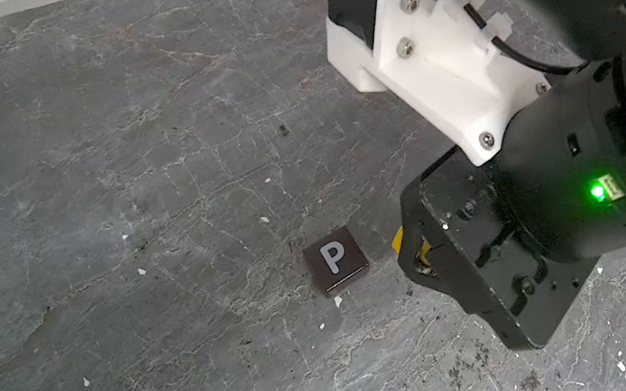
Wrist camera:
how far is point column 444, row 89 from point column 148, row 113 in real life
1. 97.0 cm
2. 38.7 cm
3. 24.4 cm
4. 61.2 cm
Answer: 3. 24.4 cm
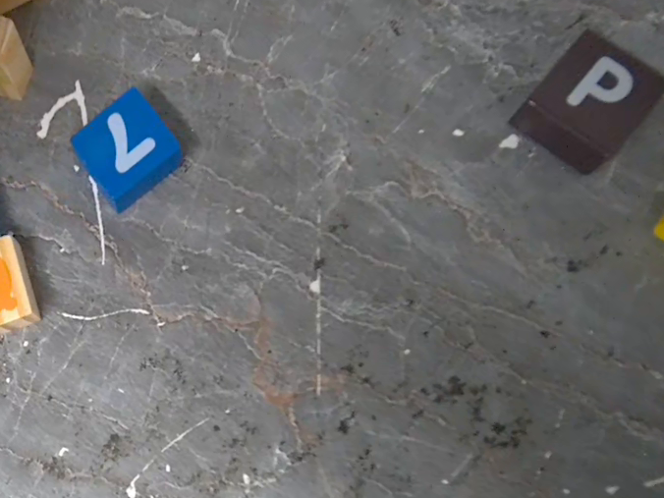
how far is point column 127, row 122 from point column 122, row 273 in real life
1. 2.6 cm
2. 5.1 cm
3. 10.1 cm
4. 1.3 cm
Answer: 2. 5.1 cm
